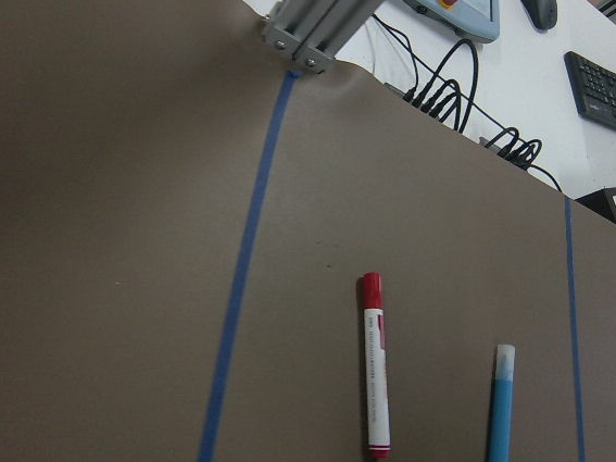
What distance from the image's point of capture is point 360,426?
1.291ft

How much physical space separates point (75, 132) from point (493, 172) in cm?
44.1

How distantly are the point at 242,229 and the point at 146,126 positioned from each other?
106mm

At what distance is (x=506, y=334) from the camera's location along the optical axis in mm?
509

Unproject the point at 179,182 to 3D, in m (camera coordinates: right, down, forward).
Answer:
(-0.096, -0.037, 0.380)

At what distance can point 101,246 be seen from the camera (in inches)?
13.29

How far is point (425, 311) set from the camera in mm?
464

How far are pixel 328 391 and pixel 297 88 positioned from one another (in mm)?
268

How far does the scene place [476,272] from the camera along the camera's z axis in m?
0.52

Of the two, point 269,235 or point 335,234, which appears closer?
point 269,235

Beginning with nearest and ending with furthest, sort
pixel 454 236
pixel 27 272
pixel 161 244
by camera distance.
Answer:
pixel 27 272, pixel 161 244, pixel 454 236

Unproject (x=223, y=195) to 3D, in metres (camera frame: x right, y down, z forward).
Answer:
(-0.066, -0.028, 0.395)

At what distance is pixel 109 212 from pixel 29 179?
5.2 cm

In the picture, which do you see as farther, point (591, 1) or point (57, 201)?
point (591, 1)

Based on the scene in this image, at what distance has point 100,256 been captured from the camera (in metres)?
0.34

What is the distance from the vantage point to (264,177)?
419mm

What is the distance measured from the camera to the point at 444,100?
0.65 metres

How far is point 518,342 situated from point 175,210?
1.206 ft

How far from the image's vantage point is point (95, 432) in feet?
0.99

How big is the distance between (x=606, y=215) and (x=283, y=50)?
0.59 metres

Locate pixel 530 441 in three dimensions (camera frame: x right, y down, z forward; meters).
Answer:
(0.212, 0.201, 0.481)

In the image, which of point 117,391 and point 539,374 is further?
point 539,374

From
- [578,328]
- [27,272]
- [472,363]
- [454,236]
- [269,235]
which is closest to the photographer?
[27,272]
